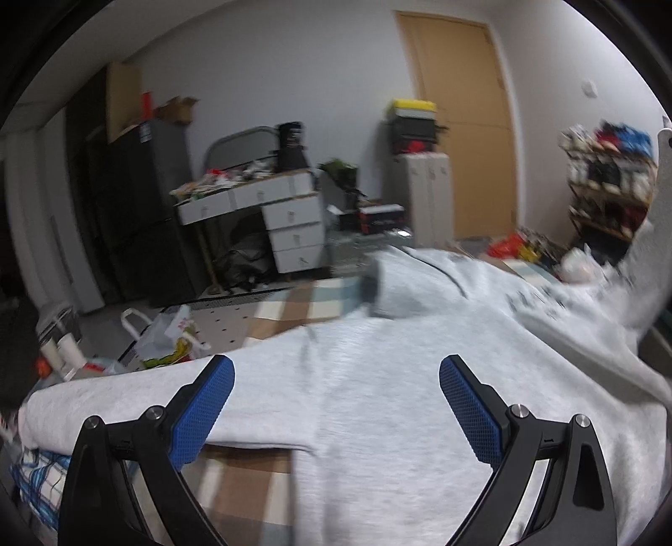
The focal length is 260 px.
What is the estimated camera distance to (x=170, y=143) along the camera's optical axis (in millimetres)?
1370

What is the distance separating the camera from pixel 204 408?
80 millimetres

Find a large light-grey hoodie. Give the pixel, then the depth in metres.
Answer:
(377,378), 0.316 metres

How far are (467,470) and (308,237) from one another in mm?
1466

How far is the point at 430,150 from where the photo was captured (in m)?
1.38

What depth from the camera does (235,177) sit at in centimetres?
147.1

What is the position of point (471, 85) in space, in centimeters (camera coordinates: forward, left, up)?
(141.5, -109.7, 164.0)

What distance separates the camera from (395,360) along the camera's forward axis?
341mm

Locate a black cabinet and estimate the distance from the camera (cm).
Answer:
[134, 209], 137.8 cm

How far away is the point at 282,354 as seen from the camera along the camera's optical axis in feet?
1.14

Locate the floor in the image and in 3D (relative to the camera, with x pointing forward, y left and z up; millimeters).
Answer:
(225, 326), at (1340, 602, -212)

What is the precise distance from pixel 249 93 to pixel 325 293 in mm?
1822

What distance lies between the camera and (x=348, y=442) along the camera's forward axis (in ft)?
0.78

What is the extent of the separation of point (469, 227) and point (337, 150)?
4.091 feet

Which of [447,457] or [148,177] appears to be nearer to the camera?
[447,457]

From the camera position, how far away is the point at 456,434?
9.04 inches

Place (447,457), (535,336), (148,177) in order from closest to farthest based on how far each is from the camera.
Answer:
(447,457) < (535,336) < (148,177)

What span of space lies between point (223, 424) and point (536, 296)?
0.51m

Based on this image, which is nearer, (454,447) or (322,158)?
(454,447)

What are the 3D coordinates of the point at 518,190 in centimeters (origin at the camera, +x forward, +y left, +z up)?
(179.6, -162.8, 86.4)
